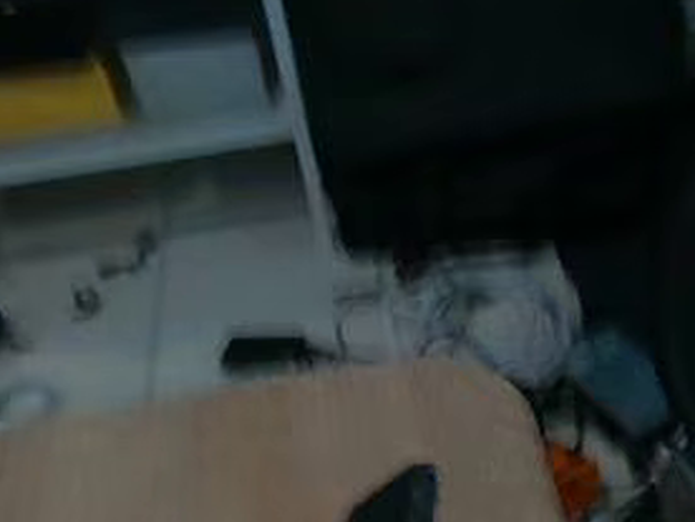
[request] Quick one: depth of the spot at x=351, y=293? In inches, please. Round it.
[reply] 54
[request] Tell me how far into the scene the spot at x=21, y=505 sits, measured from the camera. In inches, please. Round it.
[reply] 11
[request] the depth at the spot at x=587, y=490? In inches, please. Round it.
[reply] 40
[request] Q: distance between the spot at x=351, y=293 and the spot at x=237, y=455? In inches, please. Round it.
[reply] 42
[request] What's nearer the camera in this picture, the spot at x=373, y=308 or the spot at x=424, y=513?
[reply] spot at x=424, y=513
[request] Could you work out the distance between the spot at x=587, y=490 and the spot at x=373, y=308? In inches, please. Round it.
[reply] 16
